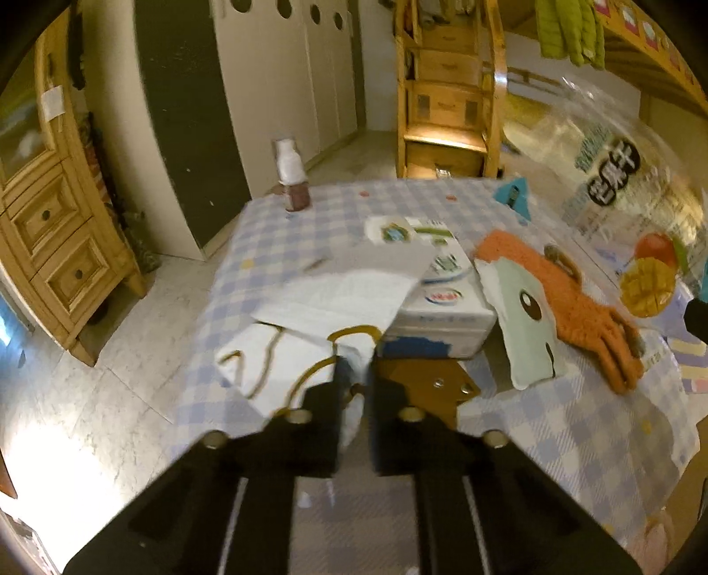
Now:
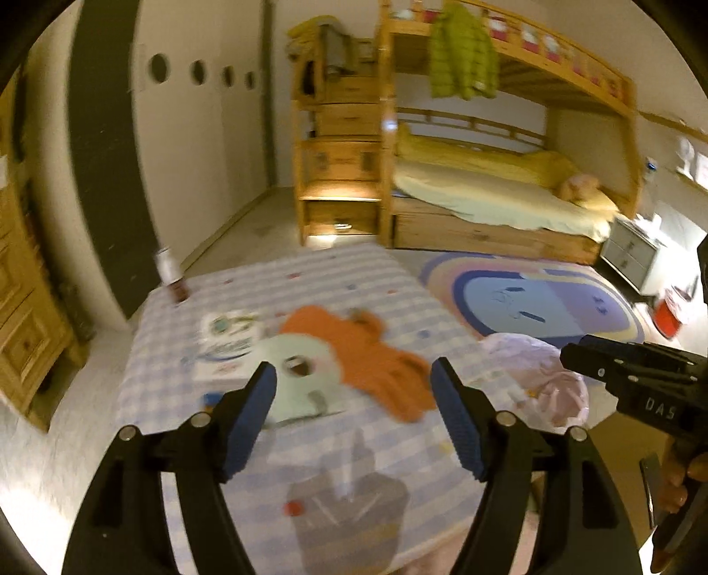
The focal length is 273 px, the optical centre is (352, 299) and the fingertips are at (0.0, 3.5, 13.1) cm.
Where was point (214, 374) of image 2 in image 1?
[422, 303]
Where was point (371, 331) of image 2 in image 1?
[572, 275]
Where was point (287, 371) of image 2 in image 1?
[524, 309]
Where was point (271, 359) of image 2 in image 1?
[507, 290]
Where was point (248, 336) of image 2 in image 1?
[449, 253]
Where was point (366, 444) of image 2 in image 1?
[590, 419]
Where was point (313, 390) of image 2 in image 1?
[546, 342]
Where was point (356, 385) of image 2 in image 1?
[571, 342]
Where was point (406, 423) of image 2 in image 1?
[618, 395]
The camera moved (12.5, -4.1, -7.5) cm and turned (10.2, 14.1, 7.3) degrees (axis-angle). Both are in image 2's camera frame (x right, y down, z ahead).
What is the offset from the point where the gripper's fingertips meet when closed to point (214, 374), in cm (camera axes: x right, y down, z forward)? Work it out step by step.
Same point in image 1: (422, 303)
Lens distortion: too large to triangulate
Estimated depth ~ 21.1 cm
Right of the camera ~ -12.2 cm
Down from the camera ~ 6.6 cm
Offset = (right, down, depth) - fingertips = (-12.2, 6.6, 21.1) - (0.0, 3.5, 13.1) = (-12.2, 3.1, 8.0) cm
Between the fingers? no
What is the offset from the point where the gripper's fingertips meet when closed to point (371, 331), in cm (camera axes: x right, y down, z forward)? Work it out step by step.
Same point in image 1: (572, 275)
Lens distortion: too large to triangulate
Estimated depth ~ 31.3 cm
Right of the camera = (x - centre x) * depth / focal length = (371 - 352) * 31.3 / 273 = 2.2 cm
Down from the camera = (y - centre y) * depth / focal length = (331 - 299) * 31.3 / 273 = 3.7 cm
Offset = (right, down, depth) - fingertips = (2.2, 3.7, 31.3) - (0.0, 3.5, 13.1) = (2.2, 0.2, 18.2) cm
Between the fingers? no
